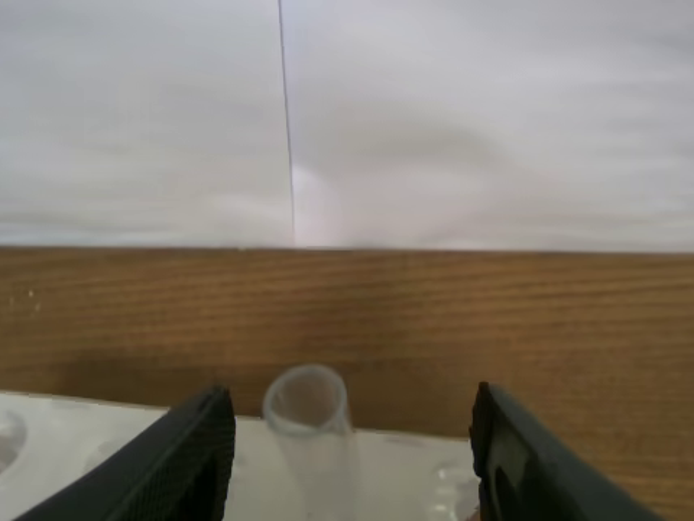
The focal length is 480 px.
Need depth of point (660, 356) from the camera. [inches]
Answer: About 10.0in from the camera.
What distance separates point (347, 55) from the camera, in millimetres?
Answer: Approximately 213mm.
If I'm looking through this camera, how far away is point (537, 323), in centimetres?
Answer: Its depth is about 26.7cm.
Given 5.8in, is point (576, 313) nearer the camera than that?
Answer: no
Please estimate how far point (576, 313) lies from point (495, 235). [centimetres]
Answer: About 6.6cm.
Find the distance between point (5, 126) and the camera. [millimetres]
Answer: About 237mm from the camera.
